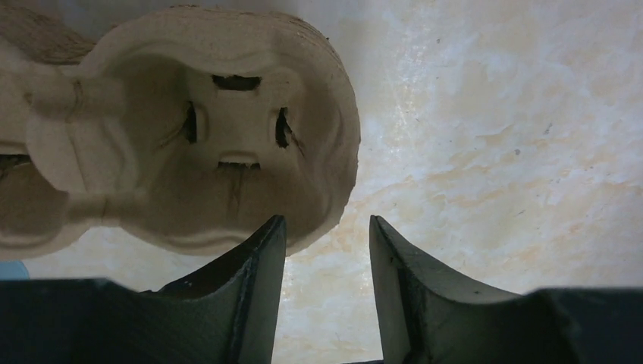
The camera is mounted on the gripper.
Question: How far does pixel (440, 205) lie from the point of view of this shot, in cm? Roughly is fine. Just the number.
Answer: 27

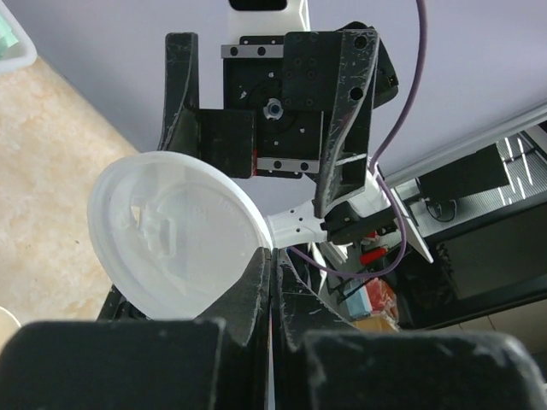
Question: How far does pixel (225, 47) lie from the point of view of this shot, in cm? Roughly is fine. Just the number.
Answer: 25

